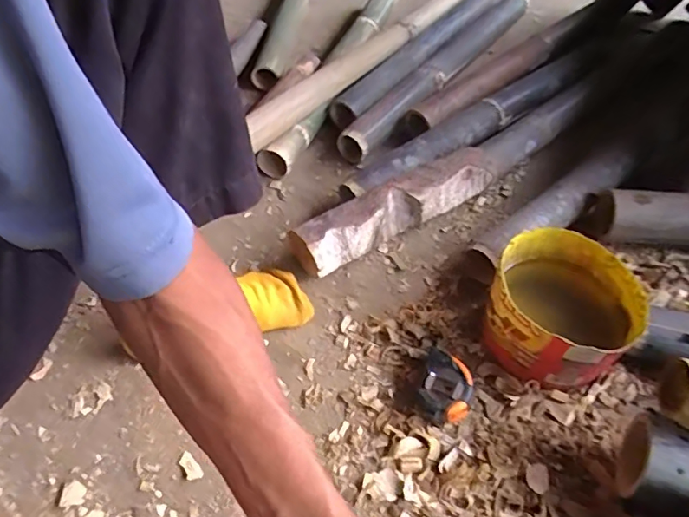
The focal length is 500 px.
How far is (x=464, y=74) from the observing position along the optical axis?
0.867 meters

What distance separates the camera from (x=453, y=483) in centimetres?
47.3

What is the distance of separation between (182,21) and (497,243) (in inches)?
16.08

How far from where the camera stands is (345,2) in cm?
119.5

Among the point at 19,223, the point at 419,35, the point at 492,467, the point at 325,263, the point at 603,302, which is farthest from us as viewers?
the point at 419,35

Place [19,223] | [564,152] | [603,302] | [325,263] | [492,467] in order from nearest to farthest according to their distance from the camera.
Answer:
[19,223] < [492,467] < [603,302] < [325,263] < [564,152]

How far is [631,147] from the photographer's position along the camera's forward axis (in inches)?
29.51

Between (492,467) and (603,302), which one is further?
(603,302)

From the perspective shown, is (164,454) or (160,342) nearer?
(160,342)

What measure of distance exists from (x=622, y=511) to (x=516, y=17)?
36.06 inches

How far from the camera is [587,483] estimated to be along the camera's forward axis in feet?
1.523

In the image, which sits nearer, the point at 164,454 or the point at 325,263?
the point at 164,454

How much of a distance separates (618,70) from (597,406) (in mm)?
548

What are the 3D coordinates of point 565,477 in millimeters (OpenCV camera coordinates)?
(214, 212, 472)

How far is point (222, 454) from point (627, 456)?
15.60 inches

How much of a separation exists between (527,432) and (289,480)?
13.75 inches

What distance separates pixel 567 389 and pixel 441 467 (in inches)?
6.33

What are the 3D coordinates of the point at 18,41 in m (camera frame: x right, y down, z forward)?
(-0.127, -0.084, 0.198)

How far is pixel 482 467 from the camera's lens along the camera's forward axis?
18.93 inches

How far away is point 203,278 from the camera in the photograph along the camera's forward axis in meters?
0.275

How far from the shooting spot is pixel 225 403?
251 mm

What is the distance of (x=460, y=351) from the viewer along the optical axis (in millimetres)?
569

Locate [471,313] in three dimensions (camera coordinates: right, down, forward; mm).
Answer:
(157, 68, 604)
